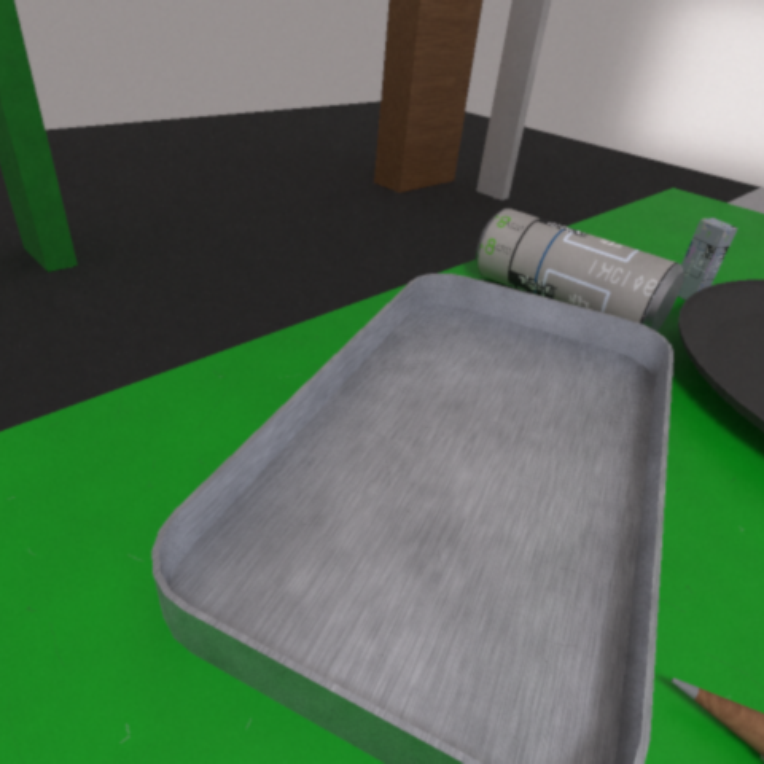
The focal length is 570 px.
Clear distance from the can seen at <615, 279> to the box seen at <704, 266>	5.5 cm
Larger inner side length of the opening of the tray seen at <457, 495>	28.1 cm
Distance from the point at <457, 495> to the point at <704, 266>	30.3 cm
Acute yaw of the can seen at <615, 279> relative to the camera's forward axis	53°
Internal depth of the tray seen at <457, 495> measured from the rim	2.2 cm
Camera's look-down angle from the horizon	35°
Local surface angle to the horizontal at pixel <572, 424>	0°
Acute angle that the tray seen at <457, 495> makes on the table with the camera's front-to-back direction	21°
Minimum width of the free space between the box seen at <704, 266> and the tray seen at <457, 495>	11.8 cm
